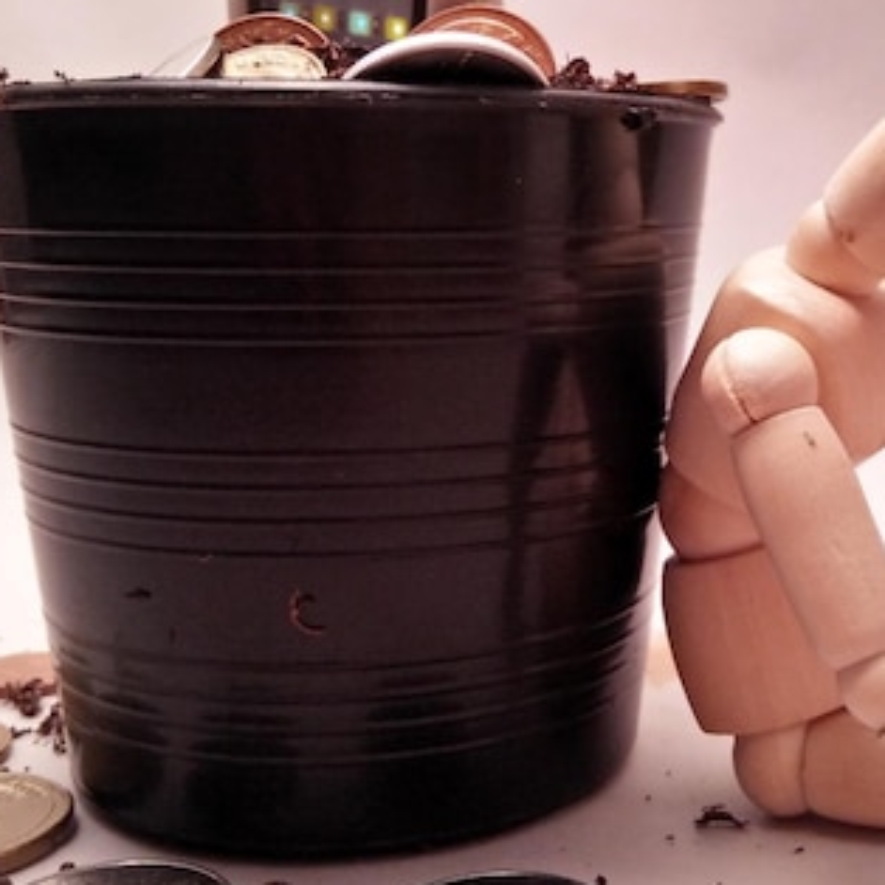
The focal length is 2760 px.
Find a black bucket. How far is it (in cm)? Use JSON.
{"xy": [342, 441], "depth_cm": 26.4}
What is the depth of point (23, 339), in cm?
27.7
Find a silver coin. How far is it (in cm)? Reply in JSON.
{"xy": [449, 63], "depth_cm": 26.0}
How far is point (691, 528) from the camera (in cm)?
28.3
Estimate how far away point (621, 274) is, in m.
0.280
